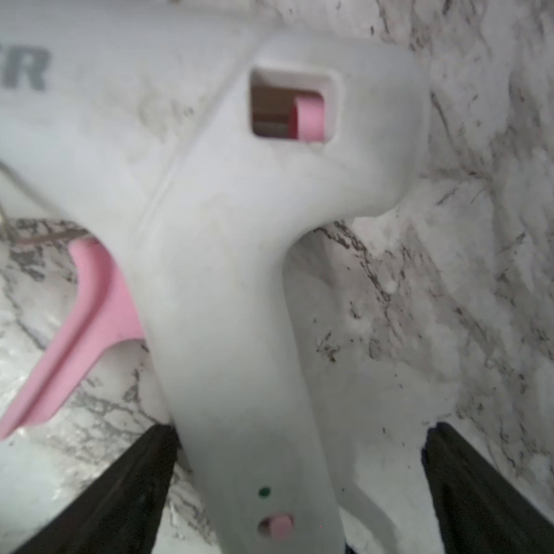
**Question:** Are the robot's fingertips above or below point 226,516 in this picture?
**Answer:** above

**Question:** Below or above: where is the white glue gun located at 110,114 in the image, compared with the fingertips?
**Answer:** above

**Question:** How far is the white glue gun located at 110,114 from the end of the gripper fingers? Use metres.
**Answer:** 0.093

